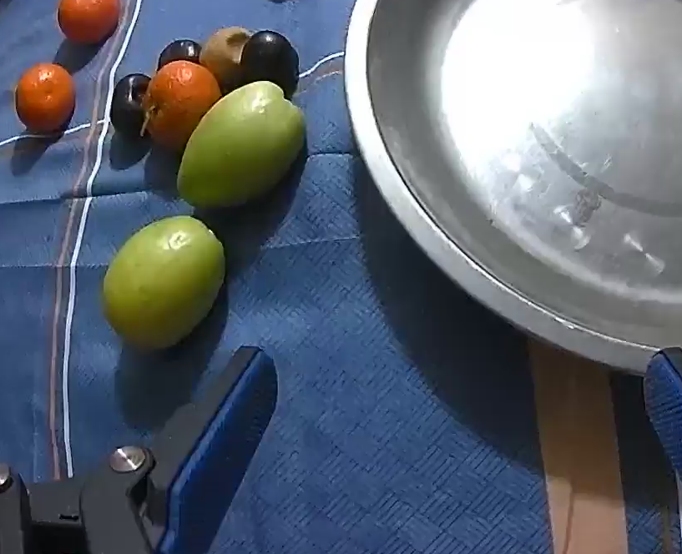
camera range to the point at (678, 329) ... 0.130 metres
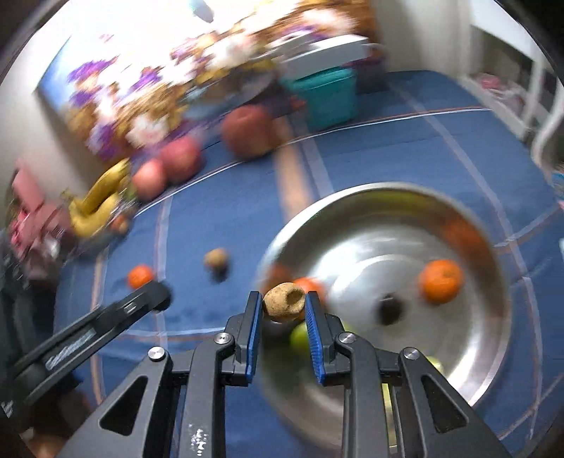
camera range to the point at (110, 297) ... 0.287 metres
